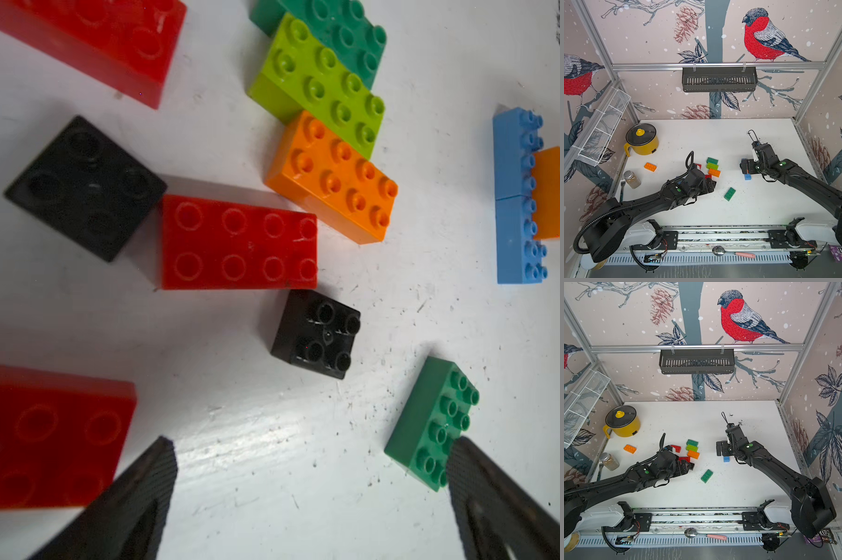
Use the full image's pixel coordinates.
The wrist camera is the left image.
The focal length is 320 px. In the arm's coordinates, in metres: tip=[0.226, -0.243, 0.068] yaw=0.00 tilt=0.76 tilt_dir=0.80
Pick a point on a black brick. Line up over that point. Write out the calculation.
Black brick: pixel (317, 335)
Where the gripper would land: (241, 399)
Error right in the picture ≈ 0.026 m
Error up in the picture ≈ 0.028 m
Picture right, in the arm's axes = (cos(yaw), sin(yaw)) = (cos(0.00), sin(0.00)) = (1.000, 0.000)
Picture up, in the arm's axes = (-sin(yaw), cos(yaw)) = (0.000, 1.000)
Move = error right × picture right + error up × picture up = 0.026 × (1.000, 0.000) + 0.028 × (0.000, 1.000) = (0.026, 0.028) m
Goal = tip + move = (0.226, -0.243) + (0.026, 0.028) = (0.252, -0.215) m
Distance to move = √(0.026² + 0.028²) = 0.038 m
Lined up before moving (within 0.02 m)? 0.038 ≥ 0.02, so no
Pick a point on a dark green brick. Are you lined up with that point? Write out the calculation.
Dark green brick: pixel (432, 422)
Where the gripper would land: (241, 399)
Error right in the picture ≈ 0.106 m
Error up in the picture ≈ -0.025 m
Picture right, in the arm's axes = (cos(yaw), sin(yaw)) = (cos(0.00), sin(0.00)) = (1.000, 0.000)
Picture up, in the arm's axes = (-sin(yaw), cos(yaw)) = (0.000, 1.000)
Move = error right × picture right + error up × picture up = 0.106 × (1.000, 0.000) + (-0.025) × (0.000, 1.000) = (0.106, -0.025) m
Goal = tip + move = (0.226, -0.243) + (0.106, -0.025) = (0.332, -0.268) m
Distance to move = √(0.106² + (-0.025)²) = 0.109 m
Lined up (within 0.02 m)? 0.109 ≥ 0.02, so no
